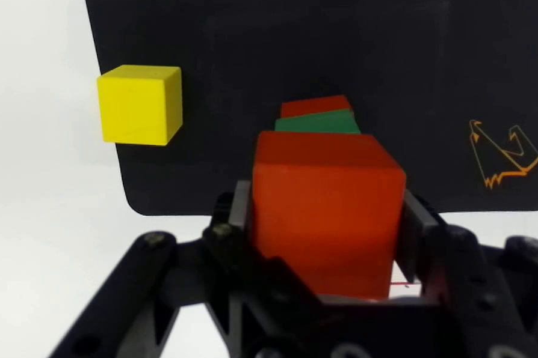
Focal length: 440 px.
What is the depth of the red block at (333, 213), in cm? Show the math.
True size ≈ 5.0 cm
Edges: (252, 205), (399, 221)
Apparent size = sqrt((399 - 252)^2 + (221 - 205)^2) = 148 px
Distance from the camera = focal length * true size / apparent size = 440 * 5.0 / 148 = 14.9 cm
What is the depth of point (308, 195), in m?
0.151
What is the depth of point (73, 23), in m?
0.345
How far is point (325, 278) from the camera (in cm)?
15.8
